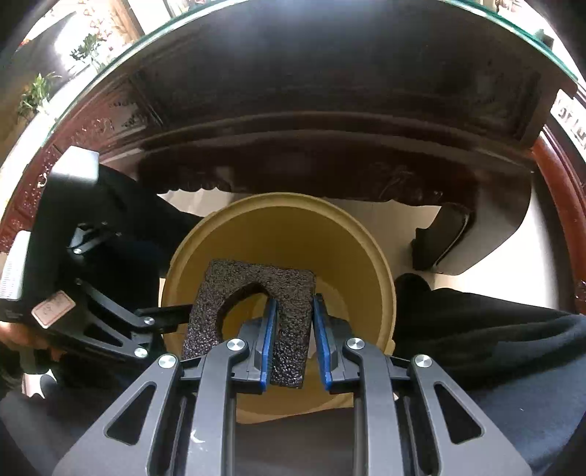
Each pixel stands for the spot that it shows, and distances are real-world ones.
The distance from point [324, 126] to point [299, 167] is 7 cm.
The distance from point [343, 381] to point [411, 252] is 50 cm.
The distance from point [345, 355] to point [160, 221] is 32 cm.
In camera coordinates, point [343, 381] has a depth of 6 cm.
